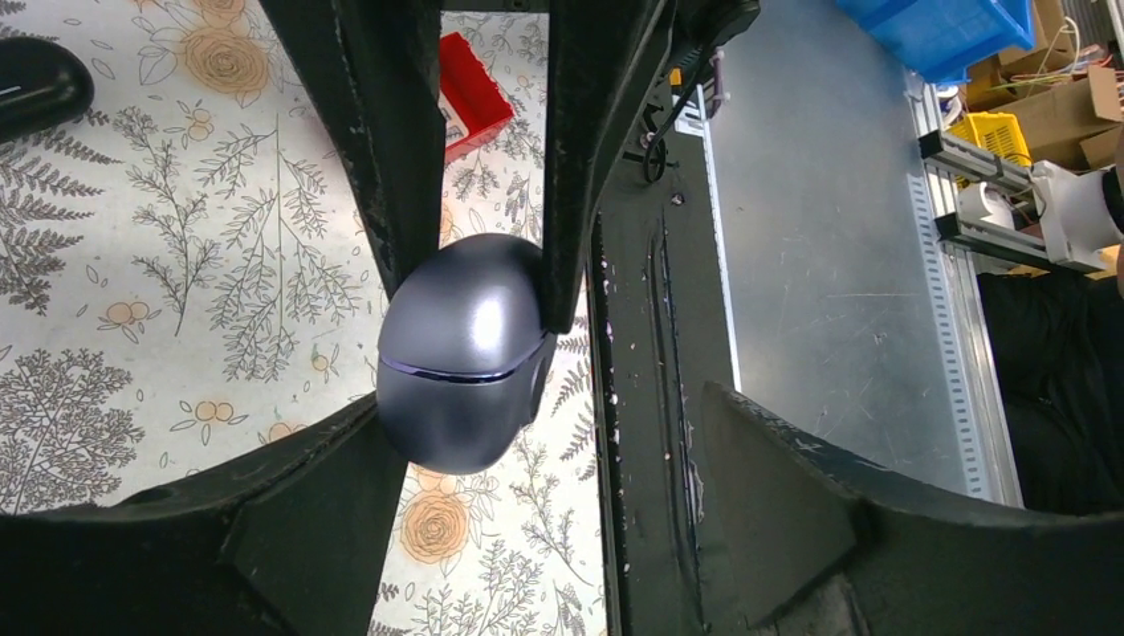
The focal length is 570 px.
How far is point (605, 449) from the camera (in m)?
0.403
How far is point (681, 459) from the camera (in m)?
0.425
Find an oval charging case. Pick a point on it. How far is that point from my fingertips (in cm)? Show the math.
Where the fingertips would meet: pixel (556, 396), depth: about 14.9 cm
Oval charging case: pixel (465, 345), depth: about 10.1 cm
Ahead = object depth - fingertip depth = 10.1 - 14.9 = -4.8 cm
Right of the fingertips: about -1.5 cm
Down from the fingertips: about -1.5 cm
Total distance = sqrt(ahead^2 + right^2 + down^2) = sqrt((-4.8)^2 + (-1.5)^2 + (-1.5)^2) = 5.2 cm
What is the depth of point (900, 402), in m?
0.587
